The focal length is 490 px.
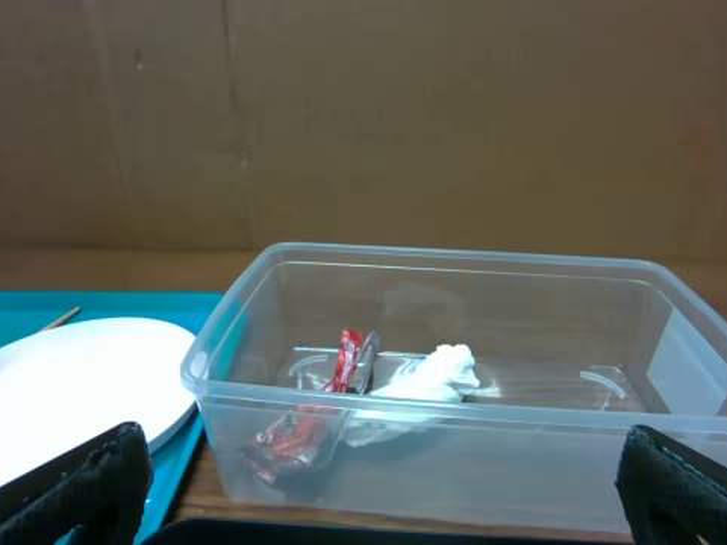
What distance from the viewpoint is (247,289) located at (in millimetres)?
348

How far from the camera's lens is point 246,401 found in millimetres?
253

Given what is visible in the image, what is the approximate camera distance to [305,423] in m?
0.259

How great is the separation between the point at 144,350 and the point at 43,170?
1.117ft

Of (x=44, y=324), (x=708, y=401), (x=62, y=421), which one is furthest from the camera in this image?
(x=44, y=324)

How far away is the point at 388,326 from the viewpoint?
17.03 inches

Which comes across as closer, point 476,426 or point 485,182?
point 476,426

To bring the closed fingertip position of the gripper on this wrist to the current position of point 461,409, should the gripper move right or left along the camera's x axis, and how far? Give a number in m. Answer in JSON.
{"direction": "right", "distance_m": 0.045}

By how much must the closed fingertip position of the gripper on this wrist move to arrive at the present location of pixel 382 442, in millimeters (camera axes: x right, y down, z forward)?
(7, 56, 167)

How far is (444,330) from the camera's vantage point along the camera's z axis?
1.410 ft

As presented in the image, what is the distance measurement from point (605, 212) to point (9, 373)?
643 mm

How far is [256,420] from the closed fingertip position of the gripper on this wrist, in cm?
18.4

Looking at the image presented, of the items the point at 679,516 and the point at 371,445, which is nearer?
the point at 679,516

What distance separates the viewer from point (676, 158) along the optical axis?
0.578 metres

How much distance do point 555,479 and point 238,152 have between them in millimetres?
490

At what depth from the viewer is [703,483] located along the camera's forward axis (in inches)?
2.73

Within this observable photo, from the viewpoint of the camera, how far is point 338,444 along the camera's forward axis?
0.267m

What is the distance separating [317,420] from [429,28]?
1.461 ft

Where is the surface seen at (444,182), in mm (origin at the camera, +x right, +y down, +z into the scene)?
(101, -111, 601)

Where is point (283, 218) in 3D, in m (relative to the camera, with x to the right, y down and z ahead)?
(-0.100, -0.069, 0.630)

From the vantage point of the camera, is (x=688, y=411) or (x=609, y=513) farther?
(x=688, y=411)

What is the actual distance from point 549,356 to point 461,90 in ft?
1.028

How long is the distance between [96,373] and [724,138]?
0.712 m

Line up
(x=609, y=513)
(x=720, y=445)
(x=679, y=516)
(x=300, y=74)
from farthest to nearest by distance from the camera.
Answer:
(x=300, y=74) → (x=609, y=513) → (x=720, y=445) → (x=679, y=516)

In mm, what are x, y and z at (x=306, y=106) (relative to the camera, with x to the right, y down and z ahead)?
(-64, -191, 567)

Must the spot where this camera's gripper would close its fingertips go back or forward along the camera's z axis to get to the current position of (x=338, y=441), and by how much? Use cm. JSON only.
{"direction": "forward", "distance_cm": 17.0}

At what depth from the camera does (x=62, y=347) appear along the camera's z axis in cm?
42.2
